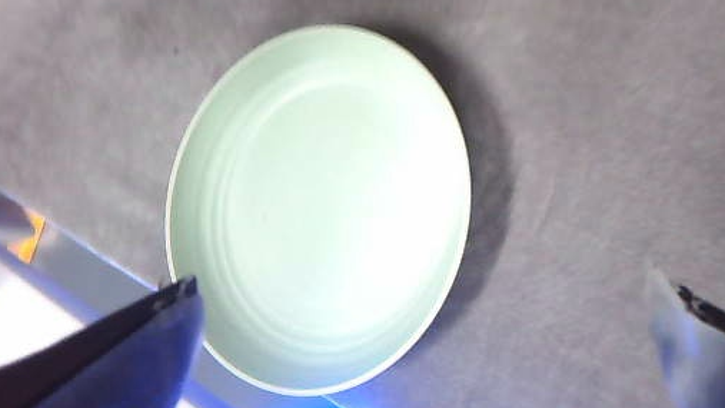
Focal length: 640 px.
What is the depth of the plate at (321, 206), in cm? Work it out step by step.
Real size ≈ 19.5 cm
Edge pixels: (272, 40), (362, 382)
Size in the image = √((362 − 272)² + (382 − 40)²) = 354 px
Distance from the camera = focal length × real size / size in the image = 640 × 19.5 / 354 = 35.3 cm
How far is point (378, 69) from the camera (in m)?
0.345
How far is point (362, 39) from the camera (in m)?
0.346
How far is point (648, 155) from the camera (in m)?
0.296
